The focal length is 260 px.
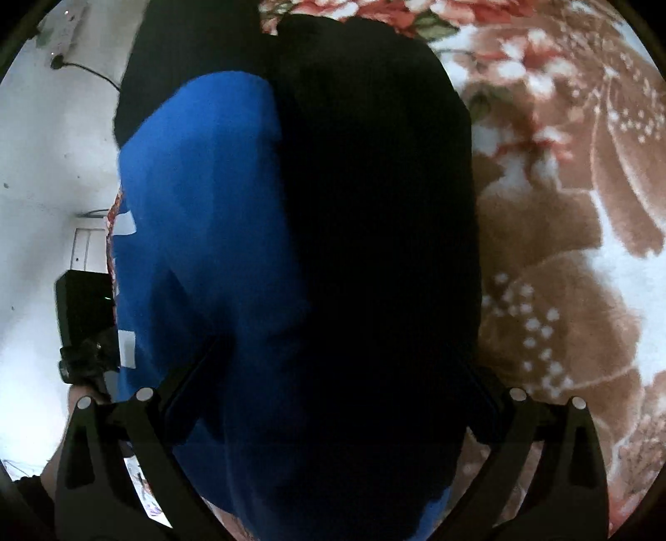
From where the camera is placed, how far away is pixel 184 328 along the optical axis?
0.102 meters

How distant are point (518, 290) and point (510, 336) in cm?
2.1

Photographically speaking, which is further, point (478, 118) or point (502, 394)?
point (478, 118)

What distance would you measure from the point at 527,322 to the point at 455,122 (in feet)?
0.334

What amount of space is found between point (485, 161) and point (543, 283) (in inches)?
2.59

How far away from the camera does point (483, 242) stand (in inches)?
4.19

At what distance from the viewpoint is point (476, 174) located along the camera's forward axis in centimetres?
10.8

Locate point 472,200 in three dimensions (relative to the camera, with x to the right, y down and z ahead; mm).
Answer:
(66, -33, 106)

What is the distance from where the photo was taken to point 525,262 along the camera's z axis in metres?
0.092

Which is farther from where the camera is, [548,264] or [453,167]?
[453,167]

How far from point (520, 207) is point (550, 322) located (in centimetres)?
5.4

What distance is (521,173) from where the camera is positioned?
92mm

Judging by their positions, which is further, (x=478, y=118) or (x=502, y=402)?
(x=478, y=118)

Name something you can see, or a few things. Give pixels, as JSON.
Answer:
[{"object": "white wall", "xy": [38, 167]}]

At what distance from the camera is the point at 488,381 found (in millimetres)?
75

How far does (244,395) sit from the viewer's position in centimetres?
10.0

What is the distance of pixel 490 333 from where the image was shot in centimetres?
9.9

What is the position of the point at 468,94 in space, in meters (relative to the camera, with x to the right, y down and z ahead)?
(0.078, -0.101, 0.107)
